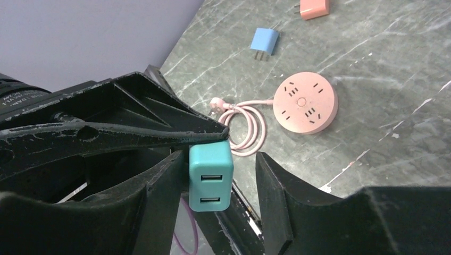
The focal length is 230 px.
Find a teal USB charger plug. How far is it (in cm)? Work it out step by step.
Pixel: (210, 156)
Edge pixels: (211, 143), (211, 211)
Apparent span = 211 − 143 = 68 px
Actual span ≈ 4.3 cm
Distance from the camera = focal length × actual span ÷ apparent span = 230 × 4.3 ÷ 68 = 14.5 cm
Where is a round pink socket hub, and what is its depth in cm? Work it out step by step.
Pixel: (306, 98)
Edge pixels: (273, 103), (337, 103)
Apparent span = 337 − 273 = 64 px
Actual span ≈ 10.2 cm
Distance from the camera = focal length × actual span ÷ apparent span = 230 × 10.2 ÷ 64 = 36.7 cm
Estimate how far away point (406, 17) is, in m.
0.330
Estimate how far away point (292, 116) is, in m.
0.381
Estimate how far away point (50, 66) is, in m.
0.519
